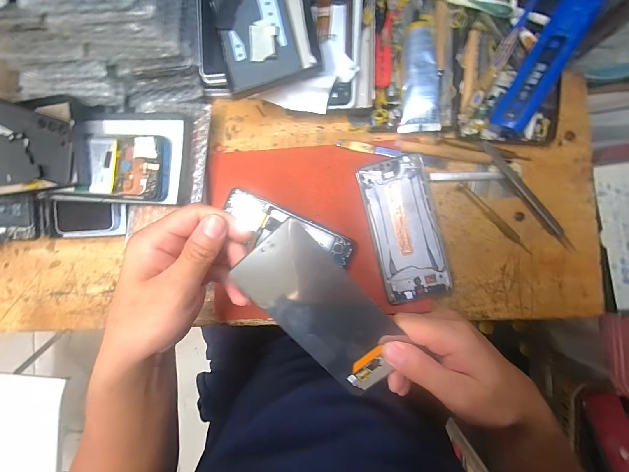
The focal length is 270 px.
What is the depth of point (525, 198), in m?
0.29
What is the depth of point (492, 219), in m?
0.30
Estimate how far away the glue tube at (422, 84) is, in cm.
29.8
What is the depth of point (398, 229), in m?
0.30
